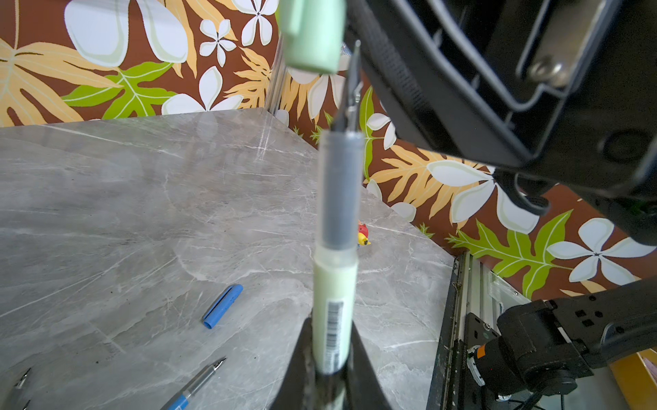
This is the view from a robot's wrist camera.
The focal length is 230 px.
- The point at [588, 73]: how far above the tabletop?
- roughly 32.8 cm
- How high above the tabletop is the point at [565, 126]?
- roughly 31.6 cm
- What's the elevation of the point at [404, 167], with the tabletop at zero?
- roughly 8.5 cm
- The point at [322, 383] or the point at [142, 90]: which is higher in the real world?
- the point at [322, 383]
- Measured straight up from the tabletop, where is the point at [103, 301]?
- roughly 0.0 cm
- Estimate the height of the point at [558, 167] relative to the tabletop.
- roughly 30.7 cm
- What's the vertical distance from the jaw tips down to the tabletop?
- roughly 22.2 cm
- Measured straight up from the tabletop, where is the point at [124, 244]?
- roughly 0.0 cm
